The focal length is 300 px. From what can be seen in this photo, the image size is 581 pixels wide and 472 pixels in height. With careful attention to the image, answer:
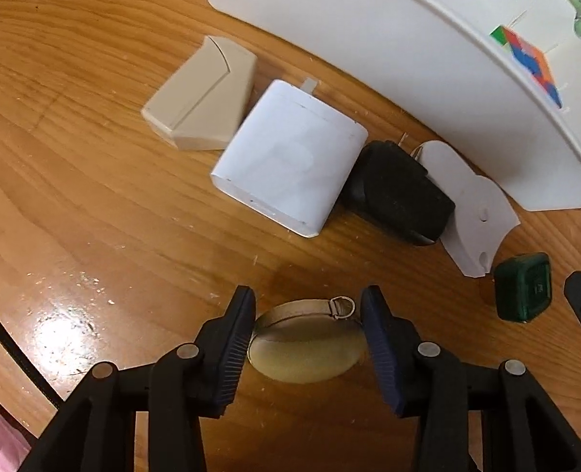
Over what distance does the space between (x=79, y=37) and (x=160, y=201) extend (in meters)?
0.141

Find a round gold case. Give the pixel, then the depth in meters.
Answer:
(305,347), 0.107 meters

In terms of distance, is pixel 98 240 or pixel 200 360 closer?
pixel 200 360

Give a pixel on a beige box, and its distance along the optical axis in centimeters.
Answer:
[201, 100], 11.6 centimeters

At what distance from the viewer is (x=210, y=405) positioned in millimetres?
63

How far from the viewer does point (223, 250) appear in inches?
5.35

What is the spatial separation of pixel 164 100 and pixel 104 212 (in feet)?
0.205

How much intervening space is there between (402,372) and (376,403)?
9.5 cm

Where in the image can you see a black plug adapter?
(397, 194)

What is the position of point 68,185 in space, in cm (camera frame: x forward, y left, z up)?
(12.4, 11.7, 2.4)

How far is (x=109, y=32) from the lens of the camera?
133 mm

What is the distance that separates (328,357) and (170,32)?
19.5cm

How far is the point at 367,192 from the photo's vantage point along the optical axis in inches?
4.95

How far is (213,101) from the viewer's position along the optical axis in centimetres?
11.8

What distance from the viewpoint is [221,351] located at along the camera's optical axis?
7.7 centimetres

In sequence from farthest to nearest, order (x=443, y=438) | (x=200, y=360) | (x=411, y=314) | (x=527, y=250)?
(x=527, y=250)
(x=411, y=314)
(x=200, y=360)
(x=443, y=438)

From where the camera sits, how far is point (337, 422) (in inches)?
5.40

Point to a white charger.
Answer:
(288, 163)

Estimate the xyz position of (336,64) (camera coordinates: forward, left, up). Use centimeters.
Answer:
(14.9, -2.6, 9.8)

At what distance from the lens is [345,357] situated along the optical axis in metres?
0.109
